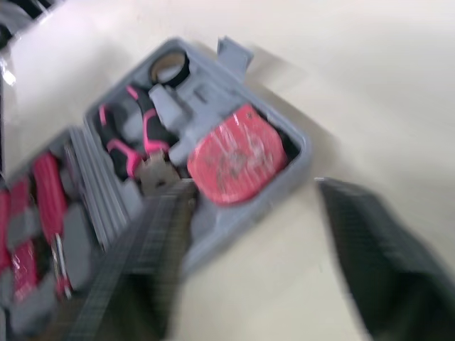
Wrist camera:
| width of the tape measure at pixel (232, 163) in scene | 57 millimeters |
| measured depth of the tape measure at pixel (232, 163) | 165 millimeters |
